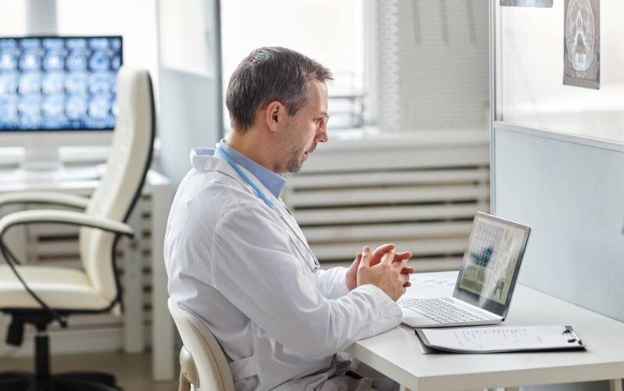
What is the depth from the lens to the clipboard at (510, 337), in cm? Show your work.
Opposite edges: (420, 340), (579, 338)
Real span parallel to the image plane: about 28.5 cm
Apparent span = sqrt((579 - 420)^2 + (340 - 338)^2) = 159 px
Focal length: about 1560 px
Depth = focal length * real span / apparent span = 1560 * 28.5 / 159 = 279.6 cm
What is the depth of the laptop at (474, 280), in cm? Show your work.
Opposite edges: (403, 323), (530, 228)
Real span parallel to the image plane: about 30.8 cm
Apparent span = sqrt((530 - 403)^2 + (323 - 228)^2) = 159 px
Depth = focal length * real span / apparent span = 1560 * 30.8 / 159 = 302.2 cm
